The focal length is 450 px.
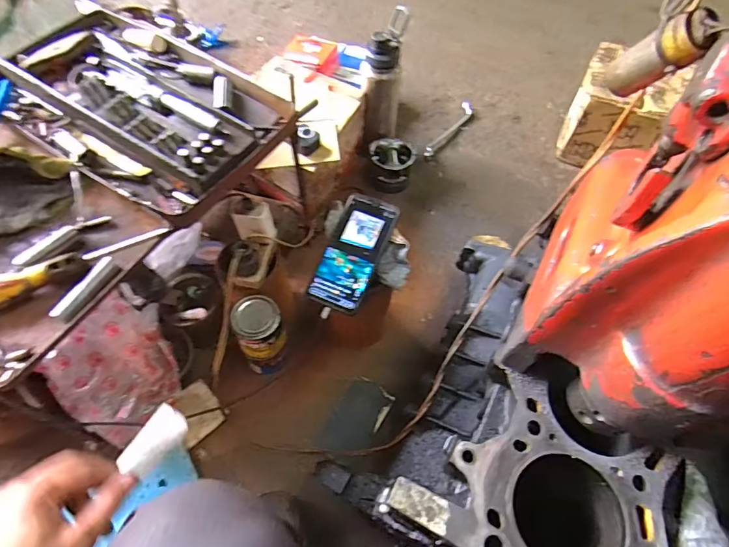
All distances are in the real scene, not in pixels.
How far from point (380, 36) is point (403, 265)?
0.454 meters

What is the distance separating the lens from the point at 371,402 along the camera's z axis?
0.733 m

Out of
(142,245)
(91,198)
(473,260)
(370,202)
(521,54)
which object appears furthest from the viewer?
(521,54)

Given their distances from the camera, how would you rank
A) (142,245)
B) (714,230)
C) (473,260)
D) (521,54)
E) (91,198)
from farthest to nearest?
(521,54) > (473,260) > (91,198) > (142,245) > (714,230)

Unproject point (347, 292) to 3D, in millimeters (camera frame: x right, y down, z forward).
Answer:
(-22, 25, 608)

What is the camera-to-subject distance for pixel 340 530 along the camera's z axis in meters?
0.630

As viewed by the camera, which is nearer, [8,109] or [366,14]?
[8,109]

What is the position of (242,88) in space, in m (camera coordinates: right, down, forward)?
(-0.152, -0.231, 0.561)

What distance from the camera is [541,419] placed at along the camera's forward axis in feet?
1.346

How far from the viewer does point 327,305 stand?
1.983 ft

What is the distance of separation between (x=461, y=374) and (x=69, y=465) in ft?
1.517

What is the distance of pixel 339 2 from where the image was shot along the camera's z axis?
1346 mm

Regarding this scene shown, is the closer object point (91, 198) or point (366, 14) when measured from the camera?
point (91, 198)

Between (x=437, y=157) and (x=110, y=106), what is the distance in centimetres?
69.4

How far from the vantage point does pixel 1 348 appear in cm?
39.8

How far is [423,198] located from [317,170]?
245 millimetres

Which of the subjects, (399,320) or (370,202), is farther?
(399,320)

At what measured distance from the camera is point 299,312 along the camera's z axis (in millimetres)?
782

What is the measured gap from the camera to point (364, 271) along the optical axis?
2.010ft

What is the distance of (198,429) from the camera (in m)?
0.699

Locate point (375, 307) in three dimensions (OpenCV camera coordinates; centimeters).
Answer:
(2.0, 5.9, 77.3)

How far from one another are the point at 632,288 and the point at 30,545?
1.382 ft

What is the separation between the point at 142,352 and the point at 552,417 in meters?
0.531
